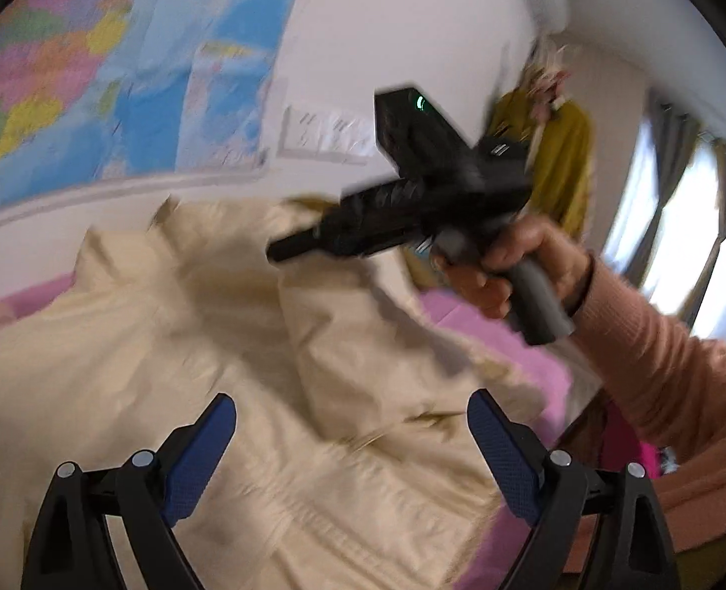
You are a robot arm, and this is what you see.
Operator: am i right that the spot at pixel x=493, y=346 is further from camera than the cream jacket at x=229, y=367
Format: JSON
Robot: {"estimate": true}
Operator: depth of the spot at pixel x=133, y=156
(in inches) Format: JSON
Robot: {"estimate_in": 10.5}
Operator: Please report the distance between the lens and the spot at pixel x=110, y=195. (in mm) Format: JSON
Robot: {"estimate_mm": 265}
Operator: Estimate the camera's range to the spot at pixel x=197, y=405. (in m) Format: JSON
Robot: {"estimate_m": 0.211}
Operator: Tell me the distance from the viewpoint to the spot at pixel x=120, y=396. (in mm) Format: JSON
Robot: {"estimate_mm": 185}
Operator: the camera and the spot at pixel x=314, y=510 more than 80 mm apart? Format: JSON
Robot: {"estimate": true}
